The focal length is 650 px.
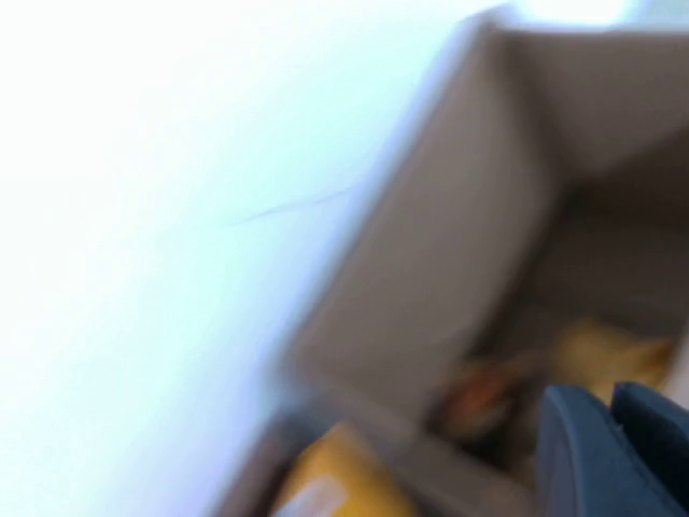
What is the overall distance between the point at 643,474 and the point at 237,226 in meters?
0.376

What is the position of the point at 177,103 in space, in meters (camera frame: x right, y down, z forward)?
(-0.097, -0.097, 0.386)

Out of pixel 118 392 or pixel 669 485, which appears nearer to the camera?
pixel 669 485

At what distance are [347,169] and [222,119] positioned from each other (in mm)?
114

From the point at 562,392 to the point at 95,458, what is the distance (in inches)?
14.93

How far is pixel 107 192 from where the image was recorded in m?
0.373

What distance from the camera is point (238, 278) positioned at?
45.0cm

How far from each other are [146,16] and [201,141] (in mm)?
76

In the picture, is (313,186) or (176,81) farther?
(313,186)

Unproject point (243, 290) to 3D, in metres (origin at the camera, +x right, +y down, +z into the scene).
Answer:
(-0.068, 0.016, 0.456)

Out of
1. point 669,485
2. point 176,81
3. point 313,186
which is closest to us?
point 669,485

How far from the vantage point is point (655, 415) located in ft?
0.318

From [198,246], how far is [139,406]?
0.368 ft

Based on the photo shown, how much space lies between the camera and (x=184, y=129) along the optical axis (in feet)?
1.291

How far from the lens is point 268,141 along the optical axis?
43.6cm

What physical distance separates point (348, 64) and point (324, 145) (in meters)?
0.059

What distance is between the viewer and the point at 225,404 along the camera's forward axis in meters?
0.476

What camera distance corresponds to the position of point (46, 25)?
33.0 centimetres

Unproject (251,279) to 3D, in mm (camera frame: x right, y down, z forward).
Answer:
(-63, 9, 459)

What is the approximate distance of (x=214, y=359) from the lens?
0.457 meters

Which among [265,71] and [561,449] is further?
[265,71]

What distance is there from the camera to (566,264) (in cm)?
55.7

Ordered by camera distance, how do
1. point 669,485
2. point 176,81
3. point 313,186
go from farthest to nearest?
point 313,186
point 176,81
point 669,485
